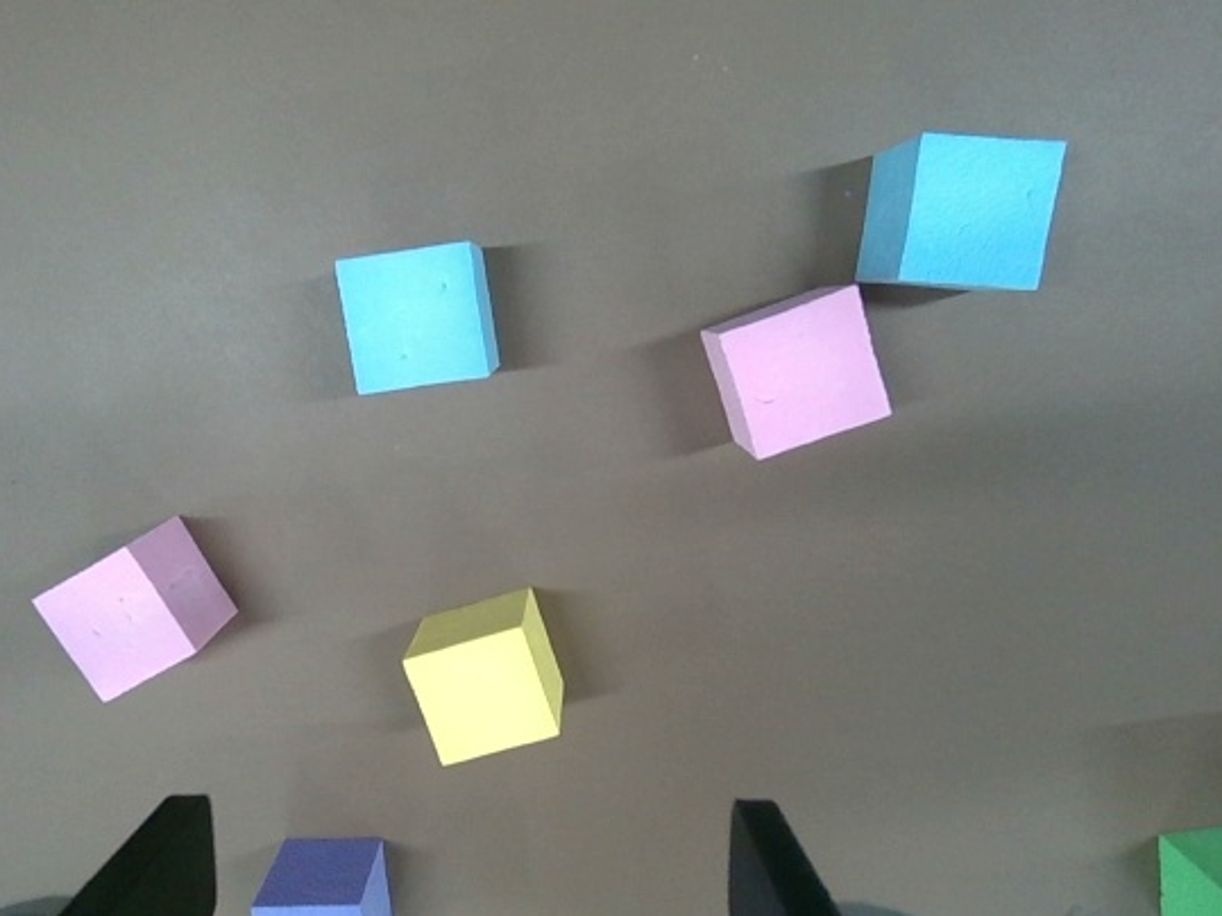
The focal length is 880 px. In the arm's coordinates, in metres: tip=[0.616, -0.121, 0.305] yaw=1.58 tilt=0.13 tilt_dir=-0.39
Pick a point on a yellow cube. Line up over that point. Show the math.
Yellow cube: at (481, 665)
Going straight down, the gripper lands at: (536, 513)
Offset right in the picture ≈ -0.025 m
Offset up in the picture ≈ -0.063 m
Picture right, in the arm's axes = (cos(yaw), sin(yaw)) = (cos(1.58), sin(1.58)) = (-0.009, 1.000)
Picture up, in the arm's axes = (-sin(yaw), cos(yaw)) = (-1.000, -0.009)
Move = offset right × picture right + offset up × picture up = -0.025 × (-0.009, 1.000) + (-0.063) × (-1.000, -0.009) = (0.063, -0.024) m
Target = tip + move = (0.616, -0.121) + (0.063, -0.024) = (0.679, -0.145) m
Distance to move = √(0.063² + (-0.024)²) = 0.067 m
Already lined up (within 0.02 m)? 0.067 ≥ 0.02, so no
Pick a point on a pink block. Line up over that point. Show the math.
Pink block: at (134, 615)
Going straight down, the gripper lands at: (536, 513)
Offset right in the picture ≈ -0.196 m
Offset up in the picture ≈ -0.038 m
Picture right, in the arm's axes = (cos(yaw), sin(yaw)) = (cos(1.58), sin(1.58)) = (-0.009, 1.000)
Picture up, in the arm's axes = (-sin(yaw), cos(yaw)) = (-1.000, -0.009)
Move = offset right × picture right + offset up × picture up = -0.196 × (-0.009, 1.000) + (-0.038) × (-1.000, -0.009) = (0.040, -0.196) m
Target = tip + move = (0.616, -0.121) + (0.040, -0.196) = (0.656, -0.317) m
Distance to move = √(0.040² + (-0.196)²) = 0.200 m
Already lined up (within 0.02 m)? 0.200 ≥ 0.02, so no
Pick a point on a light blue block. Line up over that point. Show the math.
Light blue block: at (960, 202)
Going straight down, the gripper lands at: (536, 513)
Offset right in the picture ≈ 0.182 m
Offset up in the picture ≈ 0.144 m
Picture right, in the arm's axes = (cos(yaw), sin(yaw)) = (cos(1.58), sin(1.58)) = (-0.009, 1.000)
Picture up, in the arm's axes = (-sin(yaw), cos(yaw)) = (-1.000, -0.009)
Move = offset right × picture right + offset up × picture up = 0.182 × (-0.009, 1.000) + 0.144 × (-1.000, -0.009) = (-0.146, 0.181) m
Target = tip + move = (0.616, -0.121) + (-0.146, 0.181) = (0.470, 0.060) m
Distance to move = √((-0.146)² + 0.181²) = 0.233 m
Already lined up (within 0.02 m)? 0.233 ≥ 0.02, so no
